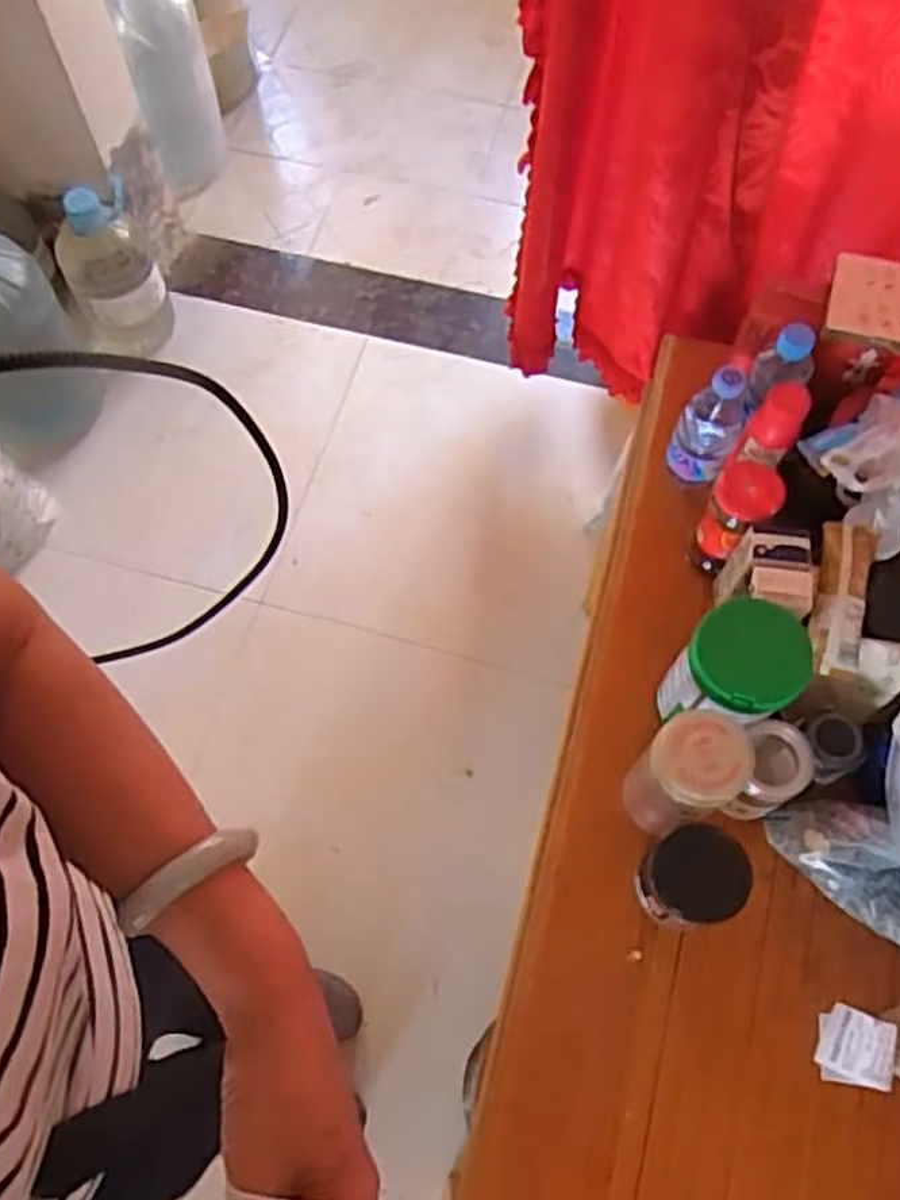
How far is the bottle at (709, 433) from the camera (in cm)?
96.0
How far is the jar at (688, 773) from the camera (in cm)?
80.7
